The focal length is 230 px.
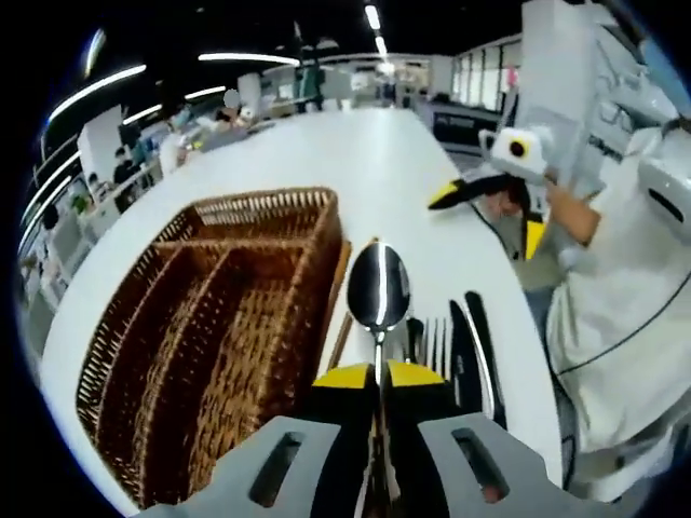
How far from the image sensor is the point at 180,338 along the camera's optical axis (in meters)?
0.119

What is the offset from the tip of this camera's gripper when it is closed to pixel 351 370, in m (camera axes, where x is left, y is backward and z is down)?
(0.005, 0.025, -0.002)

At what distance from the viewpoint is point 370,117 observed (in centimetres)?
97.9

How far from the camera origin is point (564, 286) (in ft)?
1.253

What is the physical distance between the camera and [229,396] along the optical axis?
12.6 centimetres

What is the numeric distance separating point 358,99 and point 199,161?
446.9cm

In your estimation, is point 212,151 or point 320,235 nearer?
point 320,235

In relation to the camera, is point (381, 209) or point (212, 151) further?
point (212, 151)

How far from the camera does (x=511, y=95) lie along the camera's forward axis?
64.47 inches

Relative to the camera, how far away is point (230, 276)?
0.591 ft

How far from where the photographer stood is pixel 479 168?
27.2cm

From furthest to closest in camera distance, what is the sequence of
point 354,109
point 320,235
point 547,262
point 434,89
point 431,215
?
point 434,89
point 354,109
point 547,262
point 431,215
point 320,235

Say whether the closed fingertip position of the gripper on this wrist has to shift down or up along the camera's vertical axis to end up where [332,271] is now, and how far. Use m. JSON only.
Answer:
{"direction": "up", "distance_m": 0.046}

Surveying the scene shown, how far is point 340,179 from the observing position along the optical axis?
37.3 cm

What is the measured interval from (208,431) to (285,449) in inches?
4.92

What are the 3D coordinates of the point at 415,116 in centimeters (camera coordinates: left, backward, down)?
(-25.6, -102.5, -80.9)

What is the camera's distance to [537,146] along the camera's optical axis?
0.191 m

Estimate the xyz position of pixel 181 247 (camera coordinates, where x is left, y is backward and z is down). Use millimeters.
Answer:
(204, -190, -20)

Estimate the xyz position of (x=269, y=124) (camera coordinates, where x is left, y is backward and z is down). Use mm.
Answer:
(625, -1155, -899)

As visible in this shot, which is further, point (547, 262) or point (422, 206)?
point (547, 262)

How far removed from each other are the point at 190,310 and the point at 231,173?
494mm

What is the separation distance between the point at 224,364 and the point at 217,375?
0.037 feet

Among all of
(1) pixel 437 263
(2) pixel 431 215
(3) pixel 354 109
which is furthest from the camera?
(3) pixel 354 109

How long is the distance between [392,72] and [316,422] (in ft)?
17.423

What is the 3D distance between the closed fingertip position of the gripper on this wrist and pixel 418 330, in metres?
0.056

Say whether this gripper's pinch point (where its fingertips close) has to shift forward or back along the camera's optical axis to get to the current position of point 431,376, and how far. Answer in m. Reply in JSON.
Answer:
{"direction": "back", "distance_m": 0.035}

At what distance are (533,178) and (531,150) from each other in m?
0.038
